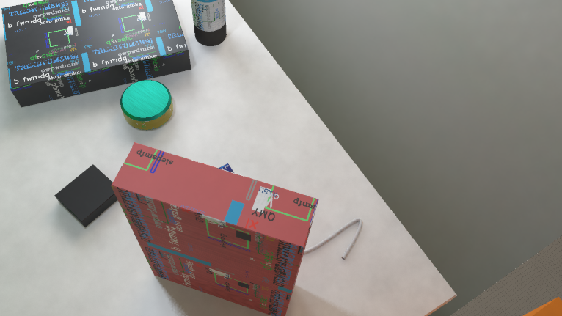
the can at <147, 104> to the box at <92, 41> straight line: 15.8 centimeters
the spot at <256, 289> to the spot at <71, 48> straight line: 53.9 centimeters
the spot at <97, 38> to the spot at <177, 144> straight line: 23.9 centimeters
